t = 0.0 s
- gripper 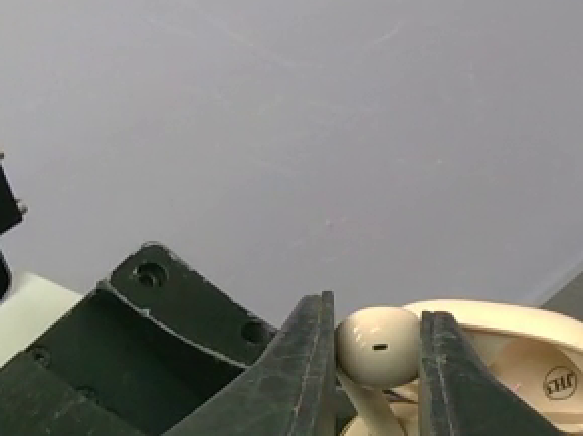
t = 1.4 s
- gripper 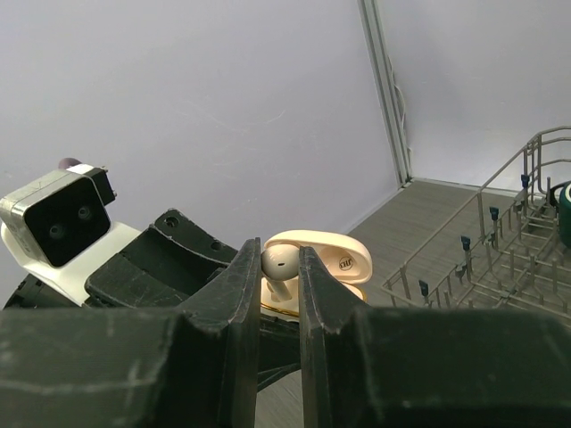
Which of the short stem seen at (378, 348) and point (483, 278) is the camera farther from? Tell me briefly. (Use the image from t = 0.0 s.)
Point (483, 278) sits farther back.
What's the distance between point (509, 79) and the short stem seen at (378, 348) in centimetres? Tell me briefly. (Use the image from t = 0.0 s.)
It comes to 68.7 cm.
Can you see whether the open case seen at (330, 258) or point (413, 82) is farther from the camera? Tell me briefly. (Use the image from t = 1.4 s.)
Farther: point (413, 82)
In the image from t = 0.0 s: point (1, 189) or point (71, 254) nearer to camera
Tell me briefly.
That would be point (1, 189).
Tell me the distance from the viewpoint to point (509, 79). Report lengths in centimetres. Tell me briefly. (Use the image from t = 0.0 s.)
Approximately 77.3 cm.
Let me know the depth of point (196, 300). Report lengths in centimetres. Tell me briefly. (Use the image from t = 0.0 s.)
About 20.4 cm.
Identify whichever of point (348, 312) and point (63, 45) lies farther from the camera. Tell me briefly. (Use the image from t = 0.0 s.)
Looks like point (348, 312).
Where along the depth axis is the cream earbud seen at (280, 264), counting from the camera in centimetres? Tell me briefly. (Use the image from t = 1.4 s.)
The camera is 14.2 cm from the cream earbud seen at (280, 264).
